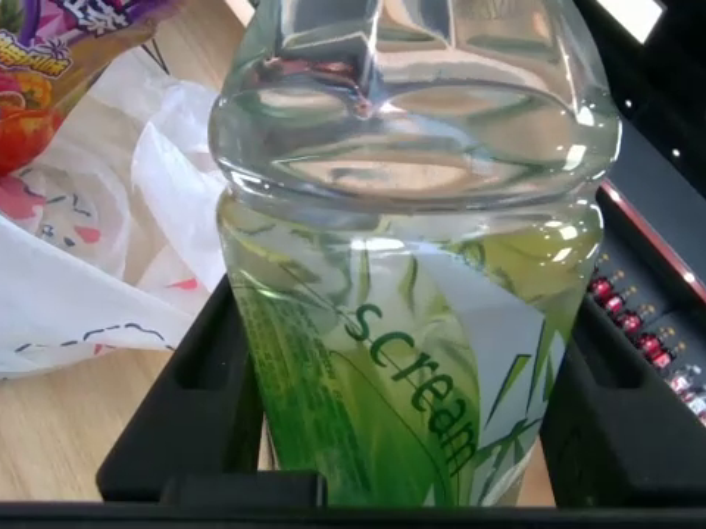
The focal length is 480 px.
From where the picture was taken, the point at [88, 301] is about 202 millimeters away.
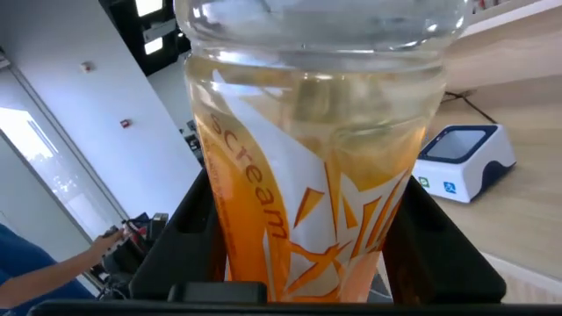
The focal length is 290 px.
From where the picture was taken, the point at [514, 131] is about 497 millimeters away.
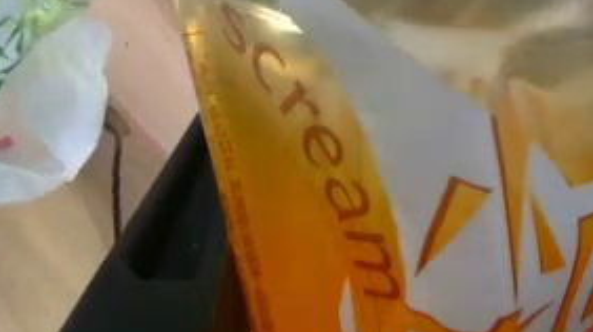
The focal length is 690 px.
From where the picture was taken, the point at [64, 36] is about 395 millimeters away.
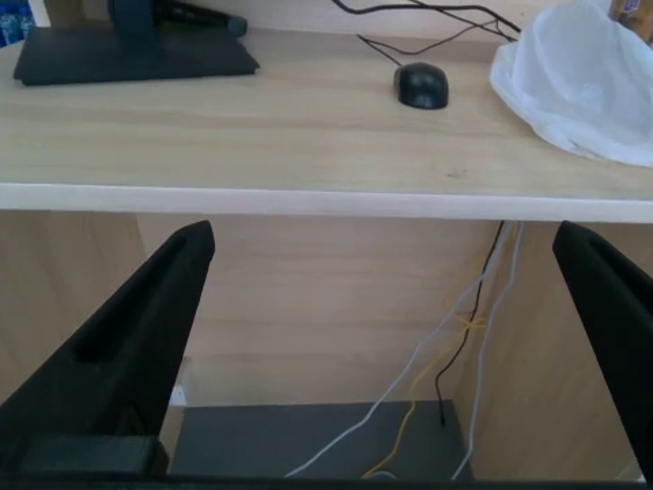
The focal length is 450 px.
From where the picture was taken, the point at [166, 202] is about 293 millimeters away.
